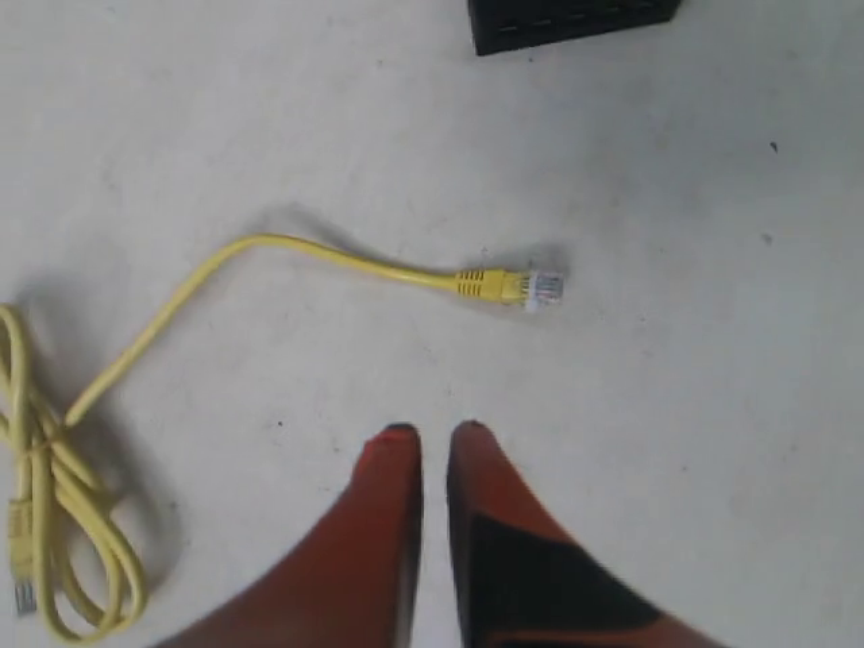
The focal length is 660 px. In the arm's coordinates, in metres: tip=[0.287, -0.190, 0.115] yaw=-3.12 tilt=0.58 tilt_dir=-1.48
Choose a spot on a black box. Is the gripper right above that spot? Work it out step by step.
Black box: at (505, 26)
Going straight down, the gripper lands at: (448, 455)
Offset right in the image ≈ 0.023 m
Offset up in the image ≈ 0.165 m
Image right, in the arm's axes = (cos(yaw), sin(yaw)) = (cos(-3.12), sin(-3.12)) = (-1.000, -0.022)
Image up, in the arm's axes = (-sin(yaw), cos(yaw)) = (0.022, -1.000)
Move = offset right × image right + offset up × image up = 0.023 × (-1.000, -0.022) + 0.165 × (0.022, -1.000) = (-0.019, -0.166) m
Target = tip + move = (0.287, -0.190) + (-0.019, -0.166) = (0.268, -0.356) m
Distance to move = √((-0.019)² + (-0.166)²) = 0.167 m
Lined up (within 0.02 m)? 0.167 ≥ 0.02, so no
